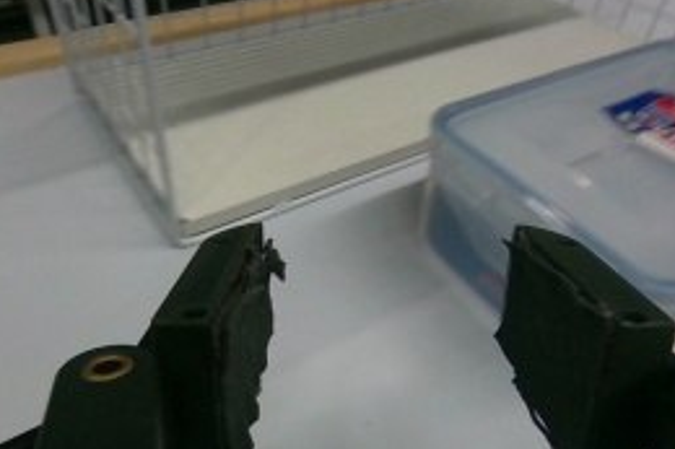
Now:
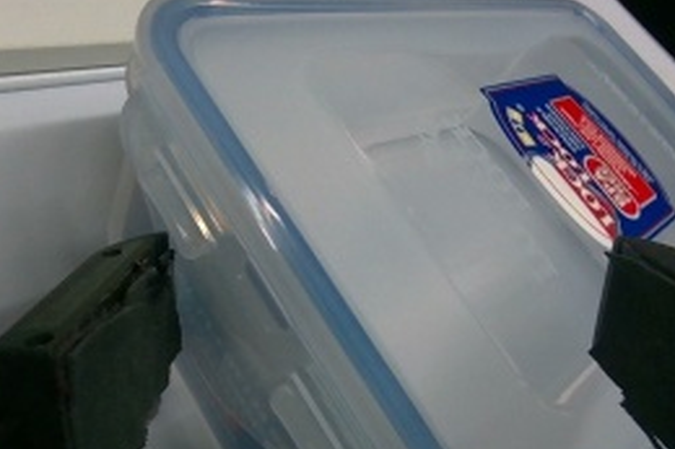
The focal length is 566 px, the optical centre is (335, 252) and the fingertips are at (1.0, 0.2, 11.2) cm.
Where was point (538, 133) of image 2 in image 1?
[643, 121]
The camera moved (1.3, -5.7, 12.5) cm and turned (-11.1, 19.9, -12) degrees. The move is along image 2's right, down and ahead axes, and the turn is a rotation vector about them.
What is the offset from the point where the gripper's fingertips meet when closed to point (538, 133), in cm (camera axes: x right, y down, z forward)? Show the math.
In image 1: (643, 121)
Lens distortion: too large to triangulate
Depth ≈ 14.4 cm
Right of the camera = (x − centre x) × depth ÷ focal length = (538 − 335) × 14.4 ÷ 566 = 5.2 cm
Down from the camera = (y − centre y) × depth ÷ focal length = (133 − 252) × 14.4 ÷ 566 = -3.0 cm
From the fingertips = (right, down, depth) − fingertips = (5.2, -3.0, 14.4) − (1.0, 0.2, 11.2) = (4.2, -3.2, 3.2) cm
If I closed now, would that point be between the fingertips? no
